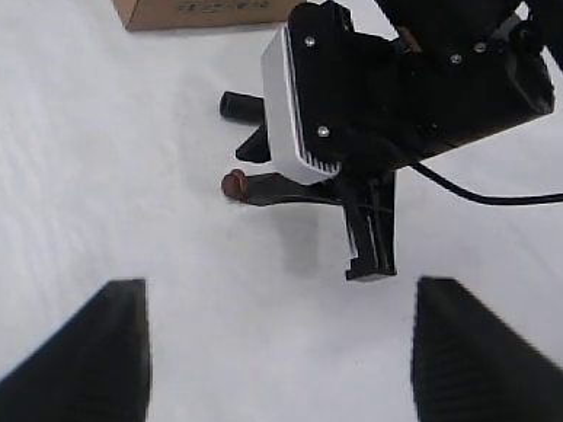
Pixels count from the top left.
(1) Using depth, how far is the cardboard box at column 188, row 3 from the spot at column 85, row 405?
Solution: 0.439 m.
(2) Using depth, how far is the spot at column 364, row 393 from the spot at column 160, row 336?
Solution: 0.126 m.
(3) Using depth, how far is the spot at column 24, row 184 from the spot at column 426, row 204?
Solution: 0.284 m.
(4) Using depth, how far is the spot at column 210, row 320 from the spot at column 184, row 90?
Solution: 0.164 m.
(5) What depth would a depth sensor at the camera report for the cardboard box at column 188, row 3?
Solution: 0.491 m.
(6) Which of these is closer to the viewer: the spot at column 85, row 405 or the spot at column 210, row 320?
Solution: The spot at column 85, row 405.
